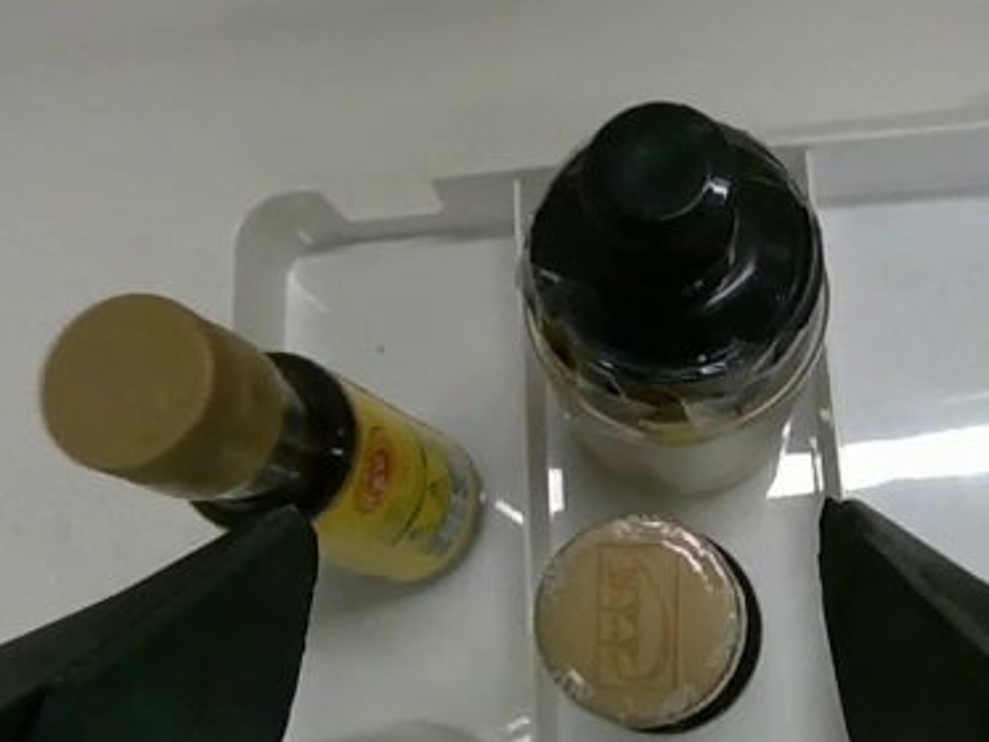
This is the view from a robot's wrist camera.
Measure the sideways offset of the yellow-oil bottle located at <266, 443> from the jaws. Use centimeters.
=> left by 5.0 cm
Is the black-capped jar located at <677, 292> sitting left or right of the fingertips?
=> right
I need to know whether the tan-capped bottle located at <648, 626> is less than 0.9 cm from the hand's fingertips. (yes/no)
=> no
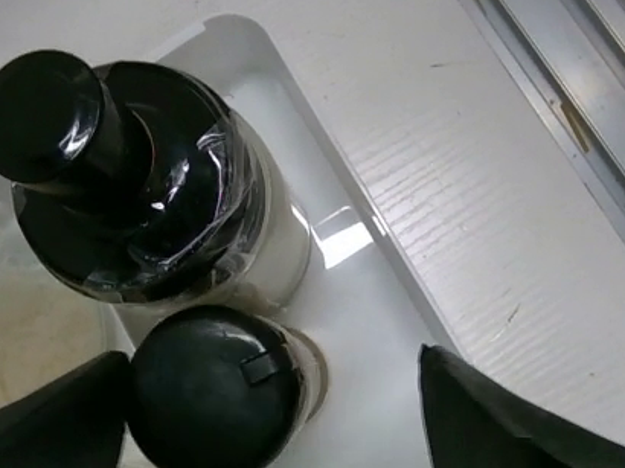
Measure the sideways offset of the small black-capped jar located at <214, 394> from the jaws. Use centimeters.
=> left by 1.3 cm
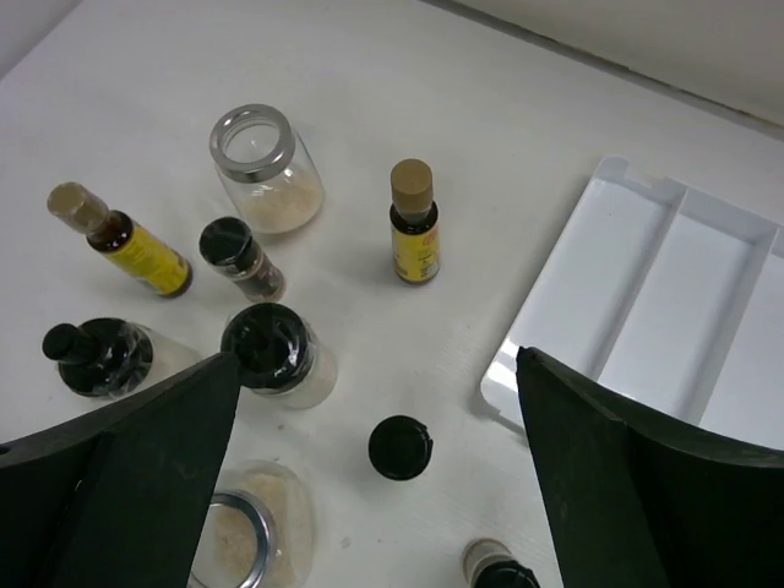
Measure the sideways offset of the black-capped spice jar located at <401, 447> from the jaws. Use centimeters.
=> right by 1.0 cm
